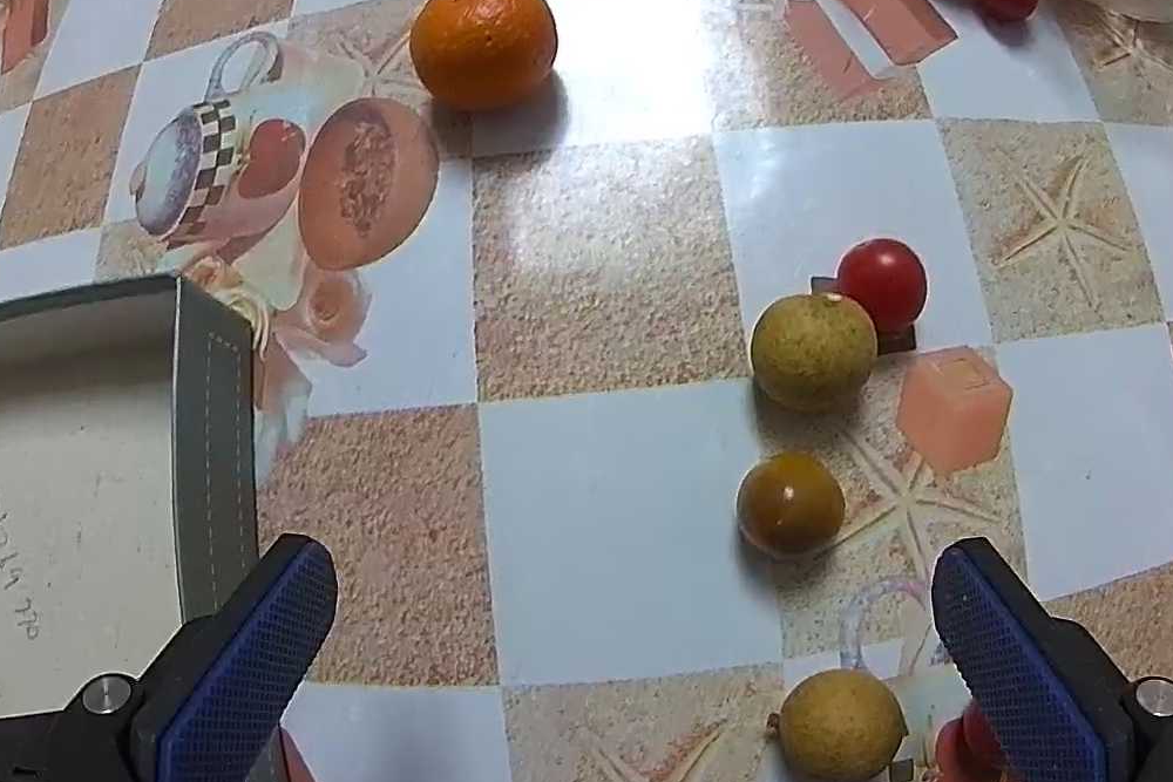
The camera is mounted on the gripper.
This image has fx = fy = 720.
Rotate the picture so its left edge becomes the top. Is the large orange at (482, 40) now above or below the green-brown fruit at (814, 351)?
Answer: above
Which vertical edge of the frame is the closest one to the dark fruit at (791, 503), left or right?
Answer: right
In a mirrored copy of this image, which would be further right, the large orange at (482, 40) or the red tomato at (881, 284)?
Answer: the large orange
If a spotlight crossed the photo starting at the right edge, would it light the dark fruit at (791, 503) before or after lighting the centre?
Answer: before
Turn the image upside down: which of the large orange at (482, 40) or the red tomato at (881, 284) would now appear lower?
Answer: the large orange
